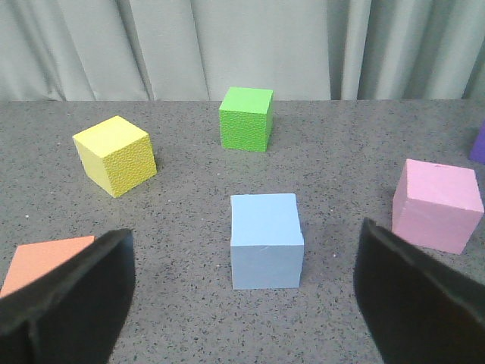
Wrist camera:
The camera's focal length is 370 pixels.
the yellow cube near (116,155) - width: 8.9 centimeters
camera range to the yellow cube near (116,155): 40.1 centimeters
